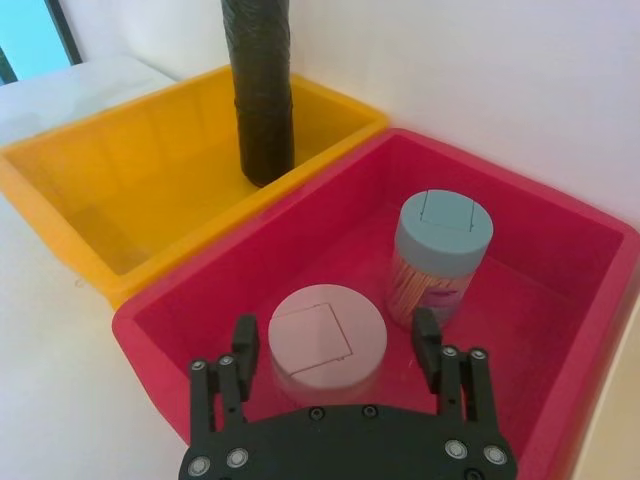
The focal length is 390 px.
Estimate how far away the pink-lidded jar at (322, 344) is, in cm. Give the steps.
True size: about 4.6 cm
Edges: (270, 347), (385, 341)
Apparent size = sqrt((385 - 270)^2 + (347 - 341)^2) = 115 px
Distance from the camera = focal length * true size / apparent size = 390 * 4.6 / 115 = 15.6 cm
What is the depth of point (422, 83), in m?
0.282
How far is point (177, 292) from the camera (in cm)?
19.5
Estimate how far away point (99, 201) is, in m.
0.329
